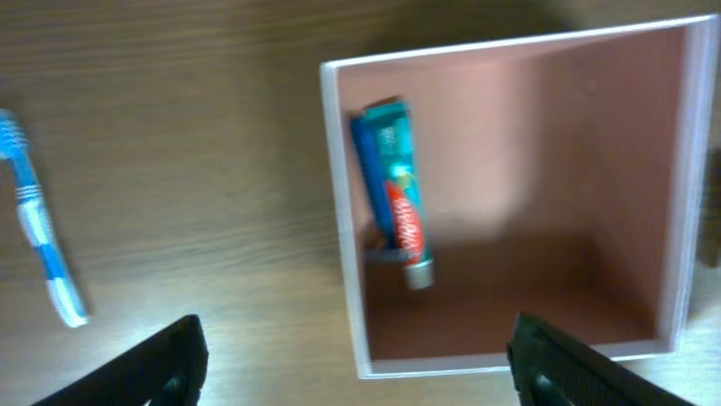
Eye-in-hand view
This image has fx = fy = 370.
3D dist point (696, 321) to point (316, 149) (metres)	0.36
3D dist point (484, 365) to point (91, 183) (metres)	0.33
3D dist point (163, 182) to point (611, 174) (metres)	0.35
measured depth of point (684, 362) (metres)	0.33
